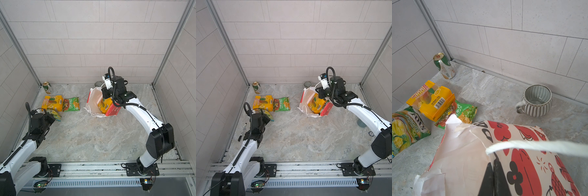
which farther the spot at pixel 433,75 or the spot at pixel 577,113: the spot at pixel 433,75
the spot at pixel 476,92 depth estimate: 527 mm
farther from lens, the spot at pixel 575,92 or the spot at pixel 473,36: the spot at pixel 473,36
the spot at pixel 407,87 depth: 638 mm
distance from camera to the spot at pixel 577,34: 289 mm
